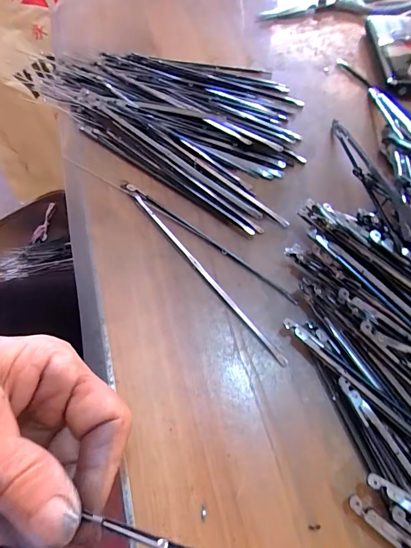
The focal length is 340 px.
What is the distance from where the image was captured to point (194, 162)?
11.11 inches

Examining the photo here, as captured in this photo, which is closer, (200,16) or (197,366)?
(197,366)

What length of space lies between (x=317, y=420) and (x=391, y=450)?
0.040m

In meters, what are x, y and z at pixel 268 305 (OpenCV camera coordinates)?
(0.043, 0.022, 0.238)

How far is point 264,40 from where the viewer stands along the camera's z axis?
15.36 inches

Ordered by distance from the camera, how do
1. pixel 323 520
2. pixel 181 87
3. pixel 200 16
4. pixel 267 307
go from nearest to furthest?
1. pixel 323 520
2. pixel 267 307
3. pixel 181 87
4. pixel 200 16

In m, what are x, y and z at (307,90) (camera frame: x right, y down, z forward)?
(0.102, -0.184, 0.345)

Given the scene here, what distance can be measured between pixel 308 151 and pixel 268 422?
23.0 cm

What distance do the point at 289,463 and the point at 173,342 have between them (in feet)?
0.319

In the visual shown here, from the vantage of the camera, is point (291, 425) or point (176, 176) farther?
point (176, 176)

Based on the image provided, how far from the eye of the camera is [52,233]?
957 millimetres

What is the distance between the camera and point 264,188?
286 millimetres

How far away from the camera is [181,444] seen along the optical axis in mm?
197

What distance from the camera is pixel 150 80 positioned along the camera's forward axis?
335 mm

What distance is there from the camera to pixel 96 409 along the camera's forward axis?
0.488 feet

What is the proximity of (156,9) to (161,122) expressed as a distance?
224 millimetres

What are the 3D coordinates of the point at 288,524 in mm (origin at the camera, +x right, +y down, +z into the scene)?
(43, 129, 177)

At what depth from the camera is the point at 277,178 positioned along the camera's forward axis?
29.0 centimetres

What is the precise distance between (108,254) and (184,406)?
4.85 inches

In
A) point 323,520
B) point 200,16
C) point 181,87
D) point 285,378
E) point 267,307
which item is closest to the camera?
point 323,520

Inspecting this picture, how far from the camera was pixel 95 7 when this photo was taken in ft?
1.422

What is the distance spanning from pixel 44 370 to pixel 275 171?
233 millimetres
